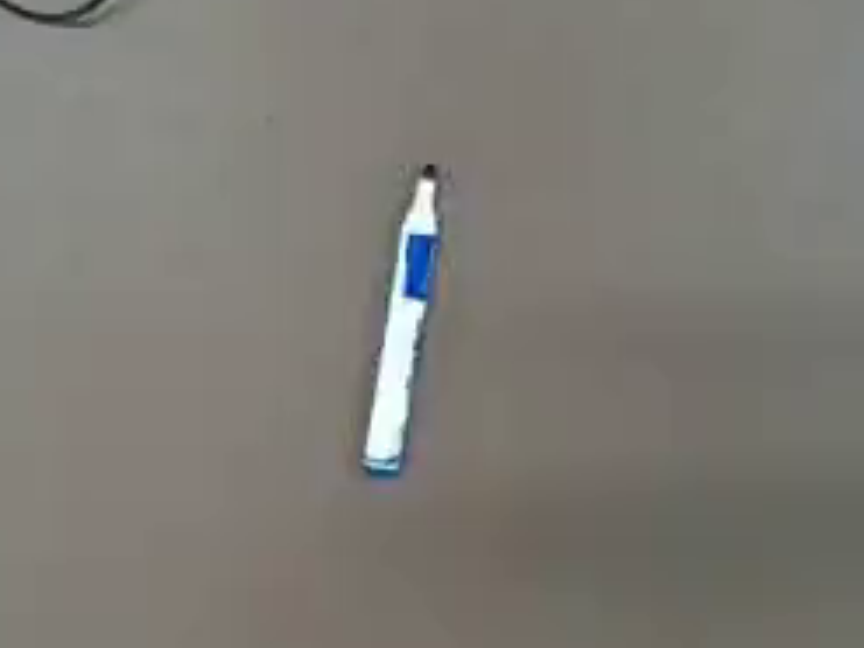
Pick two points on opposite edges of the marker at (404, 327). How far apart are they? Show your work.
Real span ≈ 13.8 cm
Edges: (380, 475), (432, 165)
Span in the image = √((432 - 380)² + (475 - 165)²) = 314 px
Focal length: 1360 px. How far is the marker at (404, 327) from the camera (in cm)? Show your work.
Distance from the camera = focal length × real span / span in the image = 1360 × 13.8 / 314 = 59.8 cm
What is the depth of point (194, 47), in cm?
58.7
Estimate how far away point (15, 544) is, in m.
0.61
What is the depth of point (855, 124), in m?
0.59
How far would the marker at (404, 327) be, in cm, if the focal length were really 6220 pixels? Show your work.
Distance from the camera = focal length × real span / span in the image = 6220 × 13.8 / 314 = 273.4 cm
